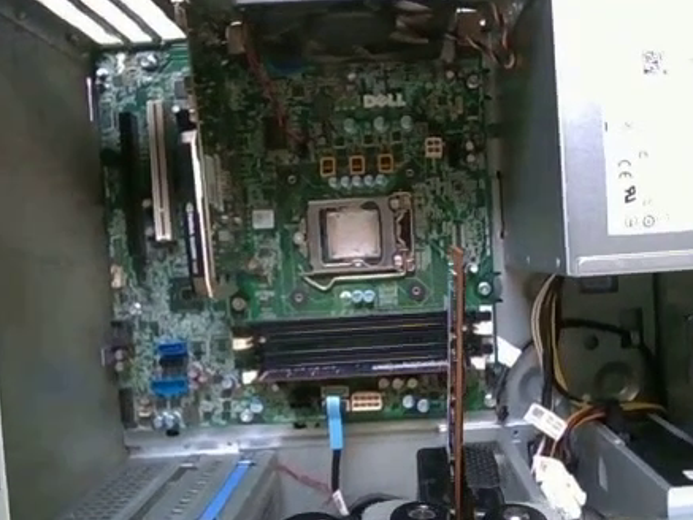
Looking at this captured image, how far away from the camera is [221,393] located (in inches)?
16.13

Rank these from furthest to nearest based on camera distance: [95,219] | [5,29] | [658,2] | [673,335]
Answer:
[95,219] → [673,335] → [5,29] → [658,2]

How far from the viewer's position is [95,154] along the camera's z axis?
0.41 meters

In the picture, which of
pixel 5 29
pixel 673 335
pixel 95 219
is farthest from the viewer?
pixel 95 219

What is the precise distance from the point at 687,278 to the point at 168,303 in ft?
1.03

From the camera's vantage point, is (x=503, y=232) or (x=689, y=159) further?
(x=503, y=232)

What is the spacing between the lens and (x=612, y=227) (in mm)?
250

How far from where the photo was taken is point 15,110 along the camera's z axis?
0.33m

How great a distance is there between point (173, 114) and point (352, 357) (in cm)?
19.0

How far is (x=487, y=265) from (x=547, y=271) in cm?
11.0

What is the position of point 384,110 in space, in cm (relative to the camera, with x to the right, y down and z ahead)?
(2.5, -9.5, 40.0)

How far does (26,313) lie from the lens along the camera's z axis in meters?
0.32

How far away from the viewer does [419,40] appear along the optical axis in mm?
320

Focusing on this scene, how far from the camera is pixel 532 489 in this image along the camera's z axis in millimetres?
293

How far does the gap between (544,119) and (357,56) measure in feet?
0.39

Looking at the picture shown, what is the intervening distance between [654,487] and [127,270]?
0.33m

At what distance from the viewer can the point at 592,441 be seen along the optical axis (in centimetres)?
34.9

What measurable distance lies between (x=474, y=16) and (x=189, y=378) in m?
0.28

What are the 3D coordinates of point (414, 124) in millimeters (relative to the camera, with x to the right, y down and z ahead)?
(43, -85, 396)

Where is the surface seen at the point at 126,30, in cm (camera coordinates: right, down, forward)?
(-13.1, -13.7, 38.9)

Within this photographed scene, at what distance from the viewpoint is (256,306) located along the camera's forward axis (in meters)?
0.41

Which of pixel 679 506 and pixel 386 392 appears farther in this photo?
pixel 386 392

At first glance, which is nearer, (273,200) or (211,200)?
(211,200)
